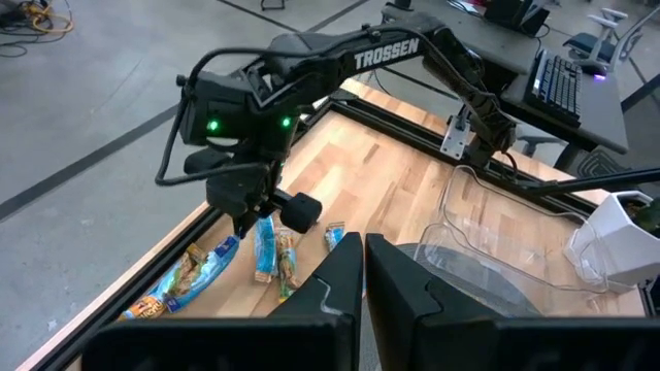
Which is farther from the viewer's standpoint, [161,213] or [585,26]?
[585,26]

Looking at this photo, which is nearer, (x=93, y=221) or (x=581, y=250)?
(x=581, y=250)

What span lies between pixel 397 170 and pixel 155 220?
120.1 cm

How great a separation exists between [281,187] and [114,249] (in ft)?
3.599

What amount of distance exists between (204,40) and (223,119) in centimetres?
264.3

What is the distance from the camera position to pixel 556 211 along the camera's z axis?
73.1 centimetres

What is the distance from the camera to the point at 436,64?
457 mm

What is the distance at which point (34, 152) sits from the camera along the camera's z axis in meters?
1.583

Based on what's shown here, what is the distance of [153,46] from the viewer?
2.392 m

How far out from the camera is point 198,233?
507 mm

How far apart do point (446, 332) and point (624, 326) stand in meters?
0.020

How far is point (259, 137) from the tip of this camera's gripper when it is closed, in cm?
30.9

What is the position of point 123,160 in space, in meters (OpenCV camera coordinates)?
(-1.047, -0.142, 1.655)

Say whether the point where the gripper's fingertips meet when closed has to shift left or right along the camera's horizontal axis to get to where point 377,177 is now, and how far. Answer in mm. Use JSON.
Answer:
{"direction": "right", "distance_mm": 83}

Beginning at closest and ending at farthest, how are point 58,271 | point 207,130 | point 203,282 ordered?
point 207,130
point 203,282
point 58,271

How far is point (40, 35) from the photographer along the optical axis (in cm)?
221.3

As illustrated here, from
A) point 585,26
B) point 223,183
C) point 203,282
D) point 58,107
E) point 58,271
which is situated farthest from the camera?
point 585,26

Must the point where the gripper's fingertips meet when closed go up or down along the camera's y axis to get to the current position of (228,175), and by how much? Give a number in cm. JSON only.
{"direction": "up", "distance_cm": 3.5}

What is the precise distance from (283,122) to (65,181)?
5.293 feet

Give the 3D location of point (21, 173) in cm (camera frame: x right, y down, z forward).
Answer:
(-140.7, -6.8, 149.1)

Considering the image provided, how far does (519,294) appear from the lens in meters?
0.561

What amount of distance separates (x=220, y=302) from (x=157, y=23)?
2.901m

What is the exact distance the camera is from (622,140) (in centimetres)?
88.9

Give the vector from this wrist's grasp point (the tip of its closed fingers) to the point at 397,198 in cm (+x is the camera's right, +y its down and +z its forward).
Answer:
(11.7, 0.0, 54.9)

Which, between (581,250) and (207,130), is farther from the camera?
(581,250)

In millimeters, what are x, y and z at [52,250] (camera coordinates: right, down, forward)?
(-1096, 243, 1288)

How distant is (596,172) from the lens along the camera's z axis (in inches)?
54.65
